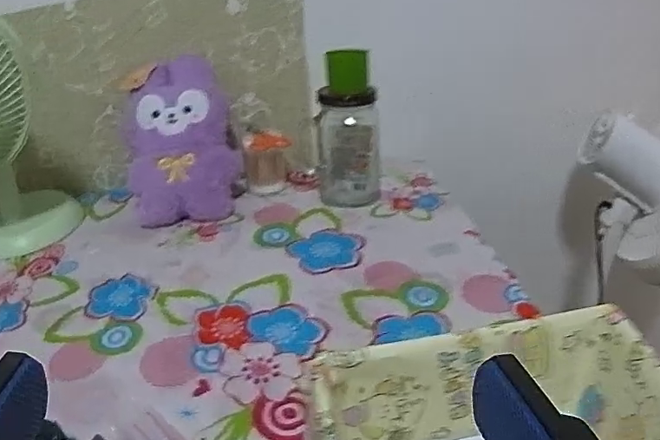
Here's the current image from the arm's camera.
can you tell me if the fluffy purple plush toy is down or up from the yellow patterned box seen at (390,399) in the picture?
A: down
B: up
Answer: B
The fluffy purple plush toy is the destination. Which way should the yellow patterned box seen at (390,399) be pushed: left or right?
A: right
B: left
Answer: B
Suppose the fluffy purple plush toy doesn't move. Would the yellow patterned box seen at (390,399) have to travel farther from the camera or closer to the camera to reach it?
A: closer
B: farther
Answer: B
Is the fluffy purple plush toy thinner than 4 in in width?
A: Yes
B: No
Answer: B
